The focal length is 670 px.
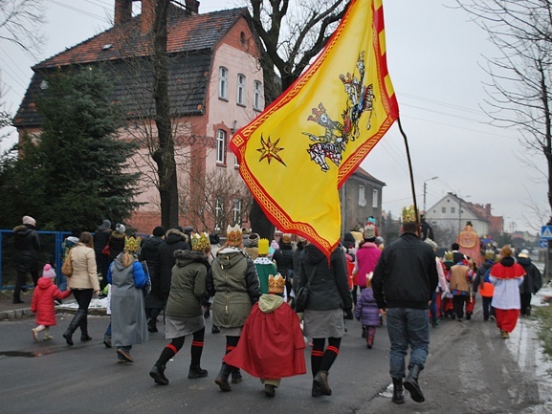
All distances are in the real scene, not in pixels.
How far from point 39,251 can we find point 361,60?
13.7 metres

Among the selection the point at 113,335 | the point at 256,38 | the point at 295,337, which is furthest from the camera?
the point at 256,38

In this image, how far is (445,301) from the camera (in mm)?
16952

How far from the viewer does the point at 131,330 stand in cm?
900

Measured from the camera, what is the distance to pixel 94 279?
10.5m

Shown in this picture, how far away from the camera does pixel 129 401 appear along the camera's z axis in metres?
6.99

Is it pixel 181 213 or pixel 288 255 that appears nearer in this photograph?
pixel 288 255

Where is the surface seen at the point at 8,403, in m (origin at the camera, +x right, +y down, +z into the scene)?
(-2.73, 2.00, 6.88)

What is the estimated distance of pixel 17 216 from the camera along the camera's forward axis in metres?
19.0

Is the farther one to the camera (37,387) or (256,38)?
(256,38)

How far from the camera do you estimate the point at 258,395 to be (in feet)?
24.3

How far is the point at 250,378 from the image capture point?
27.6 feet

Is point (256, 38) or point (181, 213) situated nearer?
point (256, 38)

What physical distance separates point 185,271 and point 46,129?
15247 millimetres

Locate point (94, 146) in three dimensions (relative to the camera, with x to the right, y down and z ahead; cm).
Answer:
(-595, -197, 2205)

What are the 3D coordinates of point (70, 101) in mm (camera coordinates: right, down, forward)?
(-6675, -3416, 21859)

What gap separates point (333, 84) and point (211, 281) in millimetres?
2684

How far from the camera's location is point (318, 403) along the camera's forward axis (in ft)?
23.1

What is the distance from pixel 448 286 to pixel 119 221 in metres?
11.4

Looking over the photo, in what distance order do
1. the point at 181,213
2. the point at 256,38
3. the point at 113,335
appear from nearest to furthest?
the point at 113,335, the point at 256,38, the point at 181,213

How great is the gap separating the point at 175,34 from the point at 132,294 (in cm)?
3002

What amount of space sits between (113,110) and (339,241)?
17.0m

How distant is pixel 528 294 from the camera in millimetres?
17364
